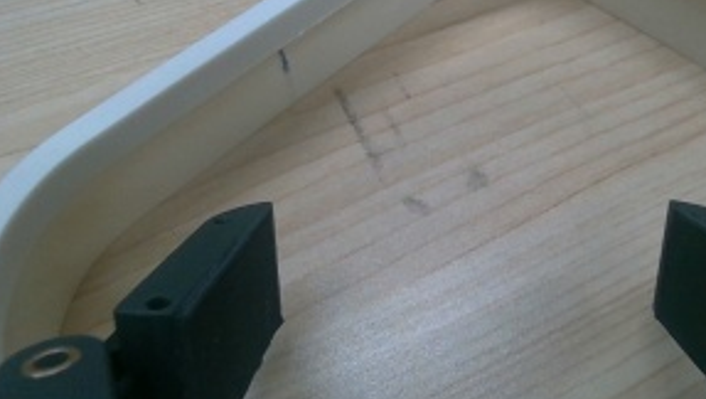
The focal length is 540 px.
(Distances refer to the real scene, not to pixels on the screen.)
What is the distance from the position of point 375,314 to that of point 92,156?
61 millimetres

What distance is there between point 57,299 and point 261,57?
0.212ft

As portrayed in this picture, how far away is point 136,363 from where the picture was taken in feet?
0.22

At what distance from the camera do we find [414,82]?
145 mm

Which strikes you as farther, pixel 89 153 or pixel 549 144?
pixel 549 144

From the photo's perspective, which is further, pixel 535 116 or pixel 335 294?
pixel 535 116

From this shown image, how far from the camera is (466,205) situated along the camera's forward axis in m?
0.12

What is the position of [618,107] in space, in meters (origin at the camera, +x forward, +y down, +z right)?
(0.137, -0.025, 0.072)

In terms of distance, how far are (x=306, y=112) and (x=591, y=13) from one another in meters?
0.09

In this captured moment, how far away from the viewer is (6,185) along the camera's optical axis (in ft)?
0.31

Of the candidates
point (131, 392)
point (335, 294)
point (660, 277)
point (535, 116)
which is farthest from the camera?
point (535, 116)

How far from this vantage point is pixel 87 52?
15.7 centimetres

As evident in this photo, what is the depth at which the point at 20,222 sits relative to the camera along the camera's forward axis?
0.308 feet

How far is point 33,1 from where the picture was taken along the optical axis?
0.17 meters

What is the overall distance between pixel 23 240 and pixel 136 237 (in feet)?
0.11

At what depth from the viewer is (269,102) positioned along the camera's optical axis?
13.8 cm

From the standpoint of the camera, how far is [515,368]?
0.11 metres

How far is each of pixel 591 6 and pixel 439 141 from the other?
0.07 metres

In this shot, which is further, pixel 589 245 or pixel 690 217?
pixel 589 245

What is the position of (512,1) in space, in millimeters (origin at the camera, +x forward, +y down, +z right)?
(159, -61, 49)

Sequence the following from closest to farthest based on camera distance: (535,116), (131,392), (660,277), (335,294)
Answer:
(131,392), (660,277), (335,294), (535,116)

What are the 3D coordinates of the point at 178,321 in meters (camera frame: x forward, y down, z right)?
(0.065, 0.014, -0.020)

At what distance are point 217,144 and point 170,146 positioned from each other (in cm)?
1.3
